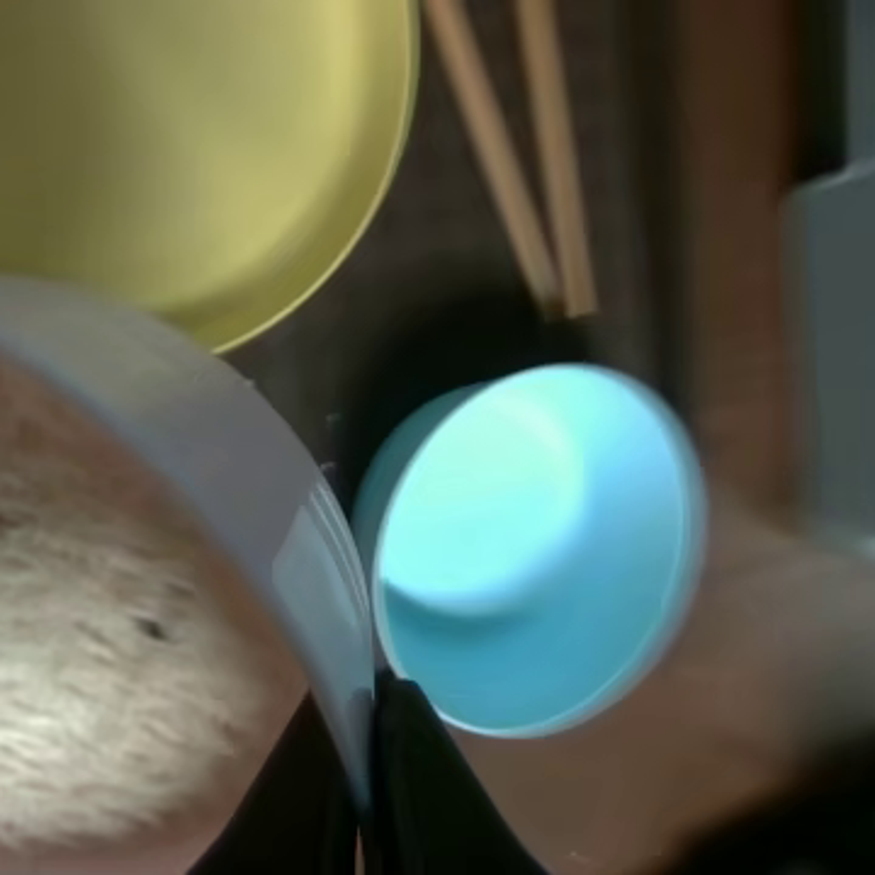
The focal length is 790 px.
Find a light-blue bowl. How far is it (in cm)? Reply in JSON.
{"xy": [531, 506], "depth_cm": 29.2}
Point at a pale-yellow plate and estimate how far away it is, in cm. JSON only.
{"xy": [132, 147], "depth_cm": 21.9}
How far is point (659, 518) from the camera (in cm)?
27.5
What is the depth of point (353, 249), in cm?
25.2
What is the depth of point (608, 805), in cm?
34.3
